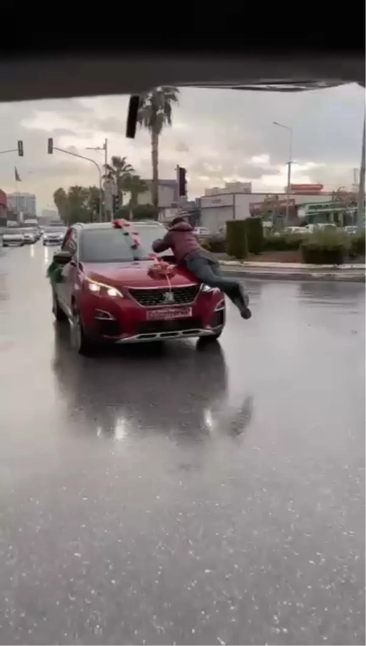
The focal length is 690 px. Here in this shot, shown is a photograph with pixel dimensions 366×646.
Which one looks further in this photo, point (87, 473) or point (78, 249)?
point (78, 249)

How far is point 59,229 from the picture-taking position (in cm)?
2530

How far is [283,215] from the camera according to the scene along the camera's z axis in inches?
1571

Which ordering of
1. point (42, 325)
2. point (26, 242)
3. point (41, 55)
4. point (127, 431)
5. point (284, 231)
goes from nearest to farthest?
point (41, 55)
point (127, 431)
point (42, 325)
point (284, 231)
point (26, 242)

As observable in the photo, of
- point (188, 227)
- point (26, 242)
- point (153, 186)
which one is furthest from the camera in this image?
point (26, 242)

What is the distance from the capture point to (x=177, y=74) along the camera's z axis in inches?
85.0

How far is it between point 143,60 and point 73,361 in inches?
232

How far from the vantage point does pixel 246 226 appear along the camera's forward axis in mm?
27062

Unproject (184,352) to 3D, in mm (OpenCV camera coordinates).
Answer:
(20, 354, 8273)

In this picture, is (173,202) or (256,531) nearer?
(256,531)

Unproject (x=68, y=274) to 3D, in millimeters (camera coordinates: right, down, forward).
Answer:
(-1484, -628, 8930)

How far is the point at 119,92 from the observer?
2.20m

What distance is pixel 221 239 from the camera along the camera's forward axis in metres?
27.9

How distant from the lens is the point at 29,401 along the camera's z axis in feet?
19.7

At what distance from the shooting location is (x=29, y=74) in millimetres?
2004

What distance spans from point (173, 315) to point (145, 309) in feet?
1.05

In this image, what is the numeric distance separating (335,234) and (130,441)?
19.6 metres

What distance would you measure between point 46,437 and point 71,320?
3695 mm

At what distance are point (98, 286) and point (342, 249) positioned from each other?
16.3 metres

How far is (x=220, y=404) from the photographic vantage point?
19.4 ft

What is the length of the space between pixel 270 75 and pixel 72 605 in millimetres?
2132

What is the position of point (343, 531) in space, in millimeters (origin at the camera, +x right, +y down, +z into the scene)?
(797, 1035, 3402)

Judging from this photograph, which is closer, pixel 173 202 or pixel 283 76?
pixel 283 76
